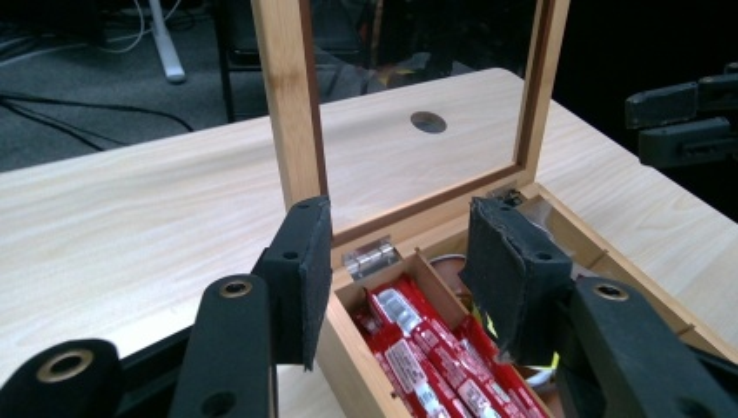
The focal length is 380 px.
The camera is separated from the lid at pixel <291, 96> by 18 cm.
The depth at the red packets at pixel <418, 347> is 23 cm.
The point at <145, 101> sits 140 cm from the camera.
As the crow flies, the lid at pixel <291, 96> to the red packets at pixel <418, 347> is 16 cm.
The distance from the camera to the point at <308, 107> is 18 cm.
Of the point at <254, 255> and the point at <427, 333>, the camera is farther from the point at <254, 255>.
When the point at <590, 87> and the point at <161, 258> are compared by distance to the camera, the closer is the point at <161, 258>.
